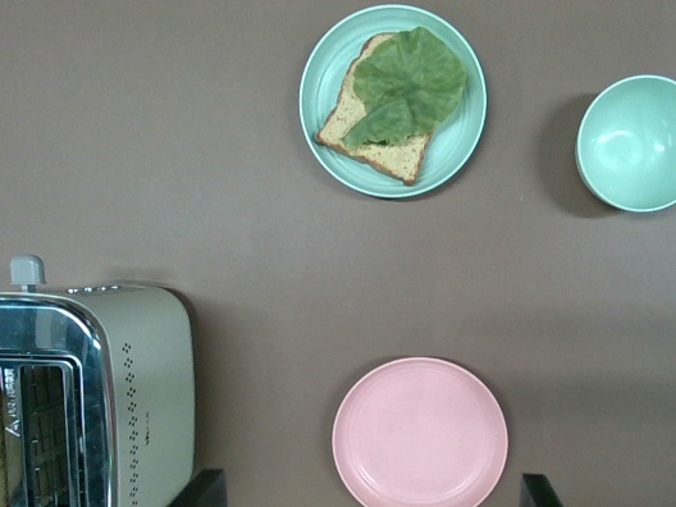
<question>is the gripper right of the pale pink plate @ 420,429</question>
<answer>no</answer>
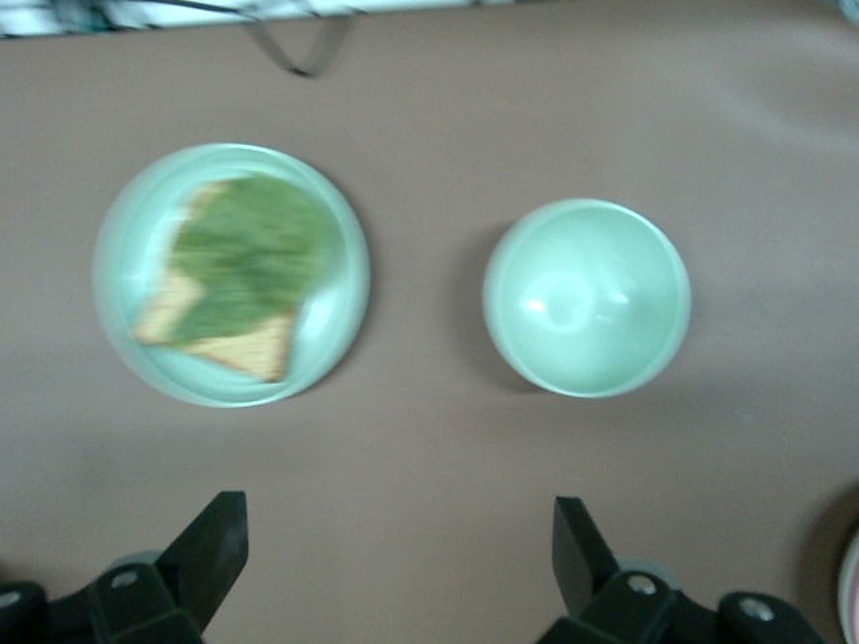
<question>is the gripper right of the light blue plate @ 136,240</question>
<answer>yes</answer>
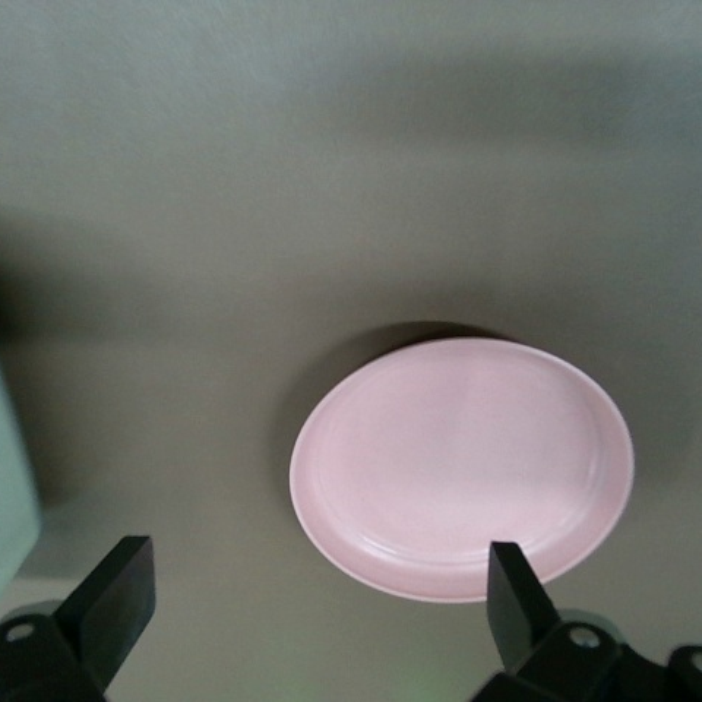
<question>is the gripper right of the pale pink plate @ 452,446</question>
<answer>no</answer>
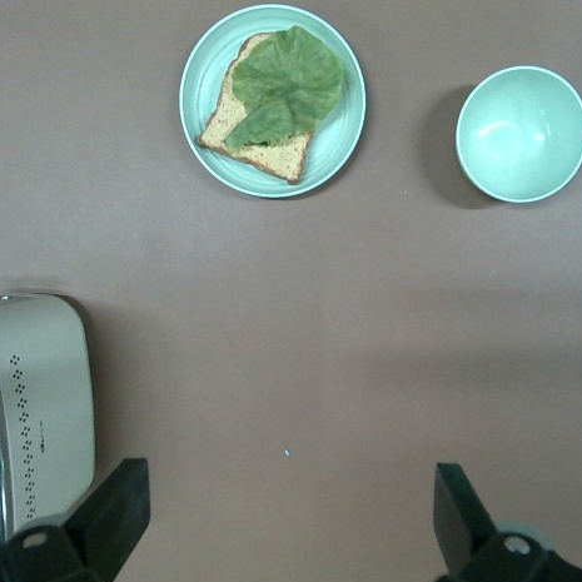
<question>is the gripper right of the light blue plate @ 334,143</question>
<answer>no</answer>
